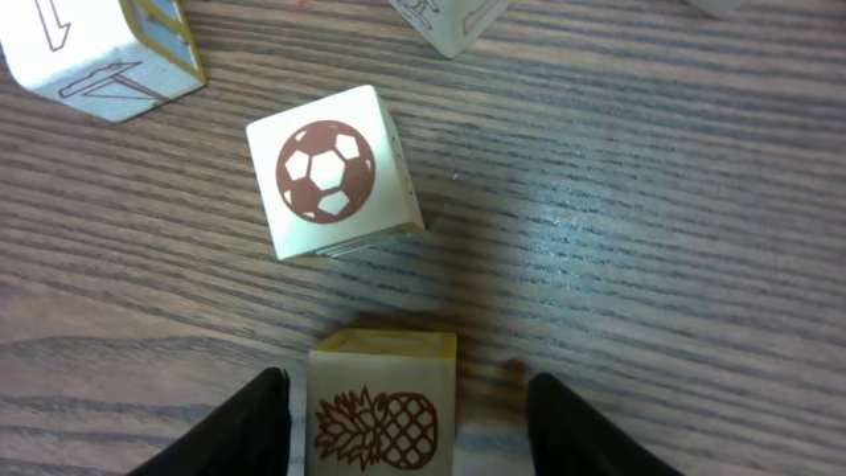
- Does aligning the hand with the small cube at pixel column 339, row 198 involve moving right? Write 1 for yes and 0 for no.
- 0
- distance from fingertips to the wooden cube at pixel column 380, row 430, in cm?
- roughly 1.4 cm
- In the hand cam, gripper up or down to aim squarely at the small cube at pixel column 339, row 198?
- up
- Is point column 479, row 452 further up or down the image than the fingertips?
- down
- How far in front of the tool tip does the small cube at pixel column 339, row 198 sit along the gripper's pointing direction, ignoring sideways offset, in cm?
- roughly 1.1 cm
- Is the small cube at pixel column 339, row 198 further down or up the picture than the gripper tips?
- up
